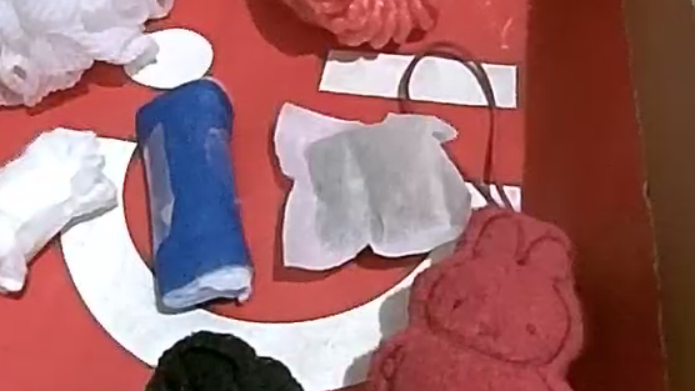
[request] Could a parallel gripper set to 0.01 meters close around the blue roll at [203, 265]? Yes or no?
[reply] No.
